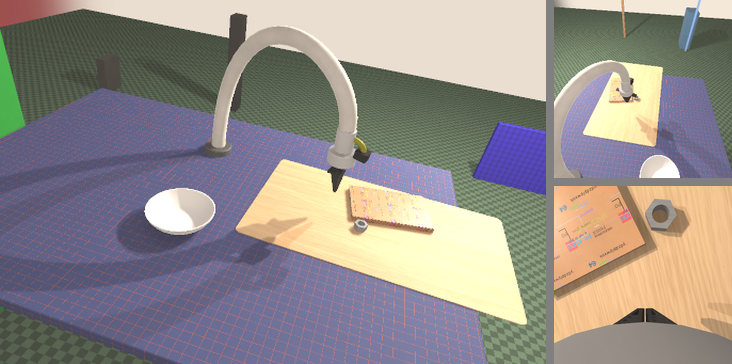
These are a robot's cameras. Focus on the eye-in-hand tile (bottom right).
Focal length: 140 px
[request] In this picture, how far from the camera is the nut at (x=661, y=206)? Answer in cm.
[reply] 17.2 cm
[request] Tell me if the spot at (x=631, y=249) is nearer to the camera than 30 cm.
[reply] yes
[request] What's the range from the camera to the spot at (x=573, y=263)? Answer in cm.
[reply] 18.0 cm
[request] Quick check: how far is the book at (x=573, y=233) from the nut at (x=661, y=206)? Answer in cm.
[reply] 11.2 cm
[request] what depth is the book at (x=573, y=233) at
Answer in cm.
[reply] 17.6 cm
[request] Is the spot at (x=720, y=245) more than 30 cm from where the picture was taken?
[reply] no
